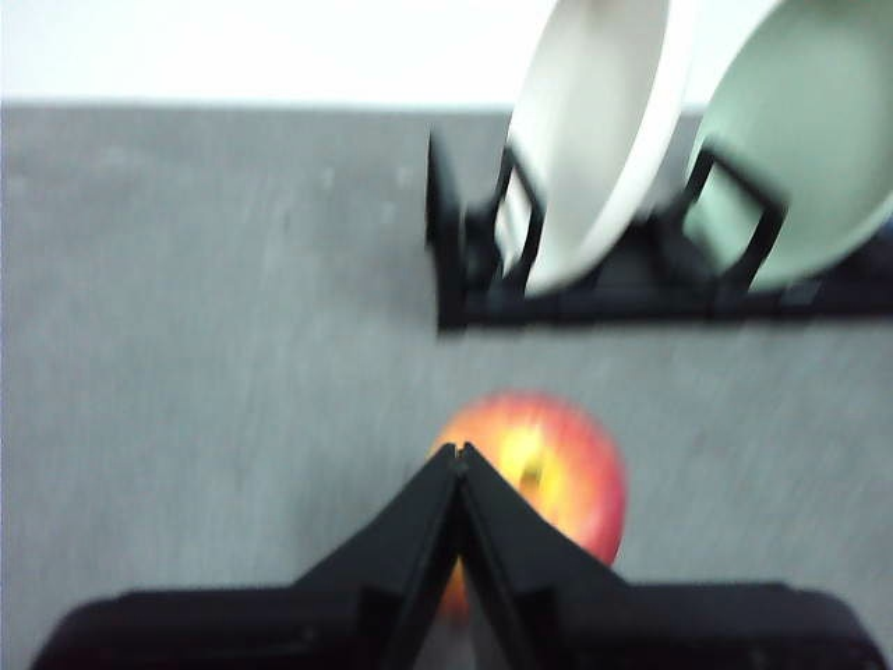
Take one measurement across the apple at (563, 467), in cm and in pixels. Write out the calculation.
Actual size ≈ 6.5 cm
Opposite edges: (469, 406), (624, 507)
Size in the image = √((624 - 469)² + (507 - 406)²) = 185 px
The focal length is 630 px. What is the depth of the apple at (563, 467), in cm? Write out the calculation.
Distance from the camera = focal length × actual size / size in the image = 630 × 6.5 / 185 = 22.1 cm
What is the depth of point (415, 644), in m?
0.083
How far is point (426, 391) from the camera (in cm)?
33.1
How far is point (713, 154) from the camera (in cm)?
42.2
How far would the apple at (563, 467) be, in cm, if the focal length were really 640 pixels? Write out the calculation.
Distance from the camera = focal length × actual size / size in the image = 640 × 6.5 / 185 = 22.5 cm
